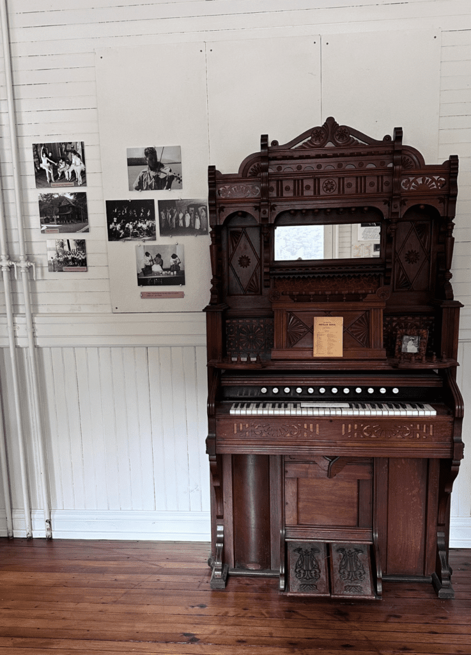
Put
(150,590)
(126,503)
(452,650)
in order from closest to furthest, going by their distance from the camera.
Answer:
1. (452,650)
2. (150,590)
3. (126,503)

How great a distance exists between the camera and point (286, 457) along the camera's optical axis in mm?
2650

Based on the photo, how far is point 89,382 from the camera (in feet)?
10.4

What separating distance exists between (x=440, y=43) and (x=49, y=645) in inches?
151

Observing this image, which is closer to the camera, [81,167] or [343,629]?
[343,629]

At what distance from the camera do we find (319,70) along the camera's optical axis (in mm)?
2771

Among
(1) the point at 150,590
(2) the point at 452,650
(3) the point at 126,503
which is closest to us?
(2) the point at 452,650

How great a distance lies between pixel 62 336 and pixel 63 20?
198 cm

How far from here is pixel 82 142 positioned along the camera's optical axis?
2.98 meters

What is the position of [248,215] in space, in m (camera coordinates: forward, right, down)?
(2.69, 0.08, -0.65)

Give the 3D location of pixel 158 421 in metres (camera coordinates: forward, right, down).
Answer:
(3.12, -0.52, 0.63)

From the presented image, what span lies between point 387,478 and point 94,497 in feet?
6.41

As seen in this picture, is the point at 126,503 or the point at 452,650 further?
the point at 126,503

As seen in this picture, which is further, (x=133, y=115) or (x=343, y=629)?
(x=133, y=115)

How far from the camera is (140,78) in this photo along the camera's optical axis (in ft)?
9.48

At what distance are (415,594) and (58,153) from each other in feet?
11.1

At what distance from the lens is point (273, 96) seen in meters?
2.82

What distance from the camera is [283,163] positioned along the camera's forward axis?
256cm

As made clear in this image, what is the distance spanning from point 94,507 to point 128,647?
3.71ft

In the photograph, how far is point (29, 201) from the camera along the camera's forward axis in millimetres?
3086

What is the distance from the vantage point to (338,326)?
2.47 metres

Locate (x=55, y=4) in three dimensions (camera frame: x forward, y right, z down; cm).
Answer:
(288, -111, -199)

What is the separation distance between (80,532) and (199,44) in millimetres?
3263
